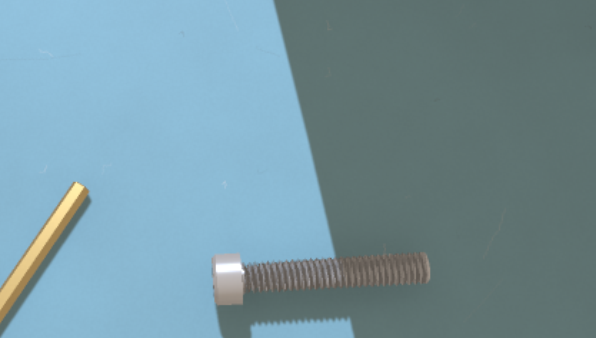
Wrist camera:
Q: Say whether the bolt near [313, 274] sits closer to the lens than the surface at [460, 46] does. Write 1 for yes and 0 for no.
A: 1
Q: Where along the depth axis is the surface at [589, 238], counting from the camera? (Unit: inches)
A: I'd say 9.1in.
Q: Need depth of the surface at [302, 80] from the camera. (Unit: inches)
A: It's roughly 9.3in from the lens.
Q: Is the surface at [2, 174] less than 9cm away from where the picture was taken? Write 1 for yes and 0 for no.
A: 0
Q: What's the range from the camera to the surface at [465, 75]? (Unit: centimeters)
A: I'd say 24.2cm.
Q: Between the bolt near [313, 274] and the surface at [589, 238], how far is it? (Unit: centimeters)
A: roughly 7.4cm
